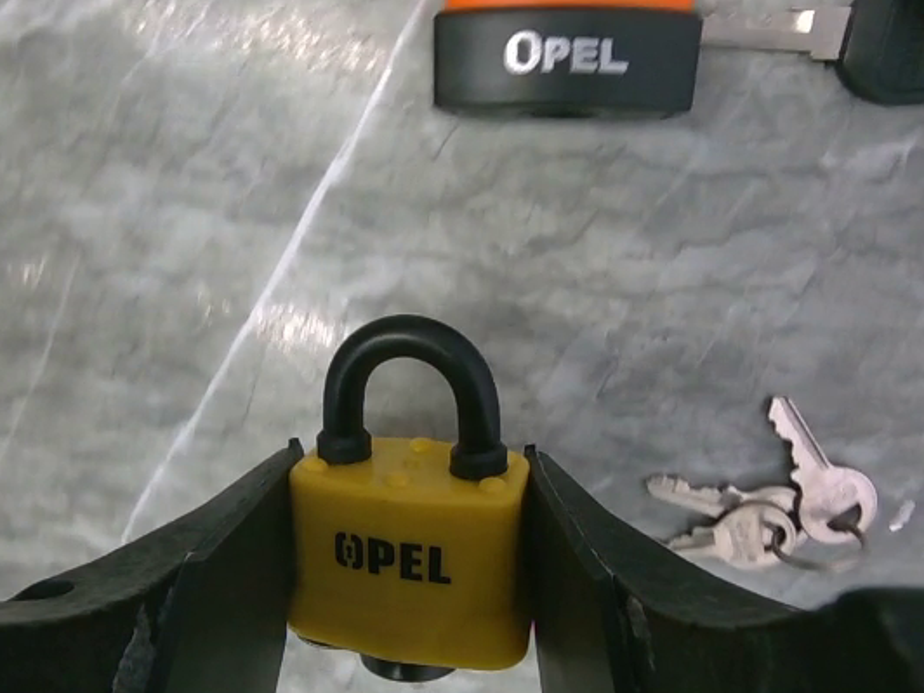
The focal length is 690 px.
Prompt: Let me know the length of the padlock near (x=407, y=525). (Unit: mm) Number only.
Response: 70

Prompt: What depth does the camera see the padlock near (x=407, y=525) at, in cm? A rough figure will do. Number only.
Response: 12

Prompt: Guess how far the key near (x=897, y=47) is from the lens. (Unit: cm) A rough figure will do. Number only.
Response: 12

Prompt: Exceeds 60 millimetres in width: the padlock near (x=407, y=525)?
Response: Nope

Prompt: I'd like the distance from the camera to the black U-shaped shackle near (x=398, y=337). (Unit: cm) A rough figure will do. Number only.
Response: 12

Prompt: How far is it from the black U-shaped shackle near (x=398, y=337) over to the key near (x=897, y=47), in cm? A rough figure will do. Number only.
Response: 11

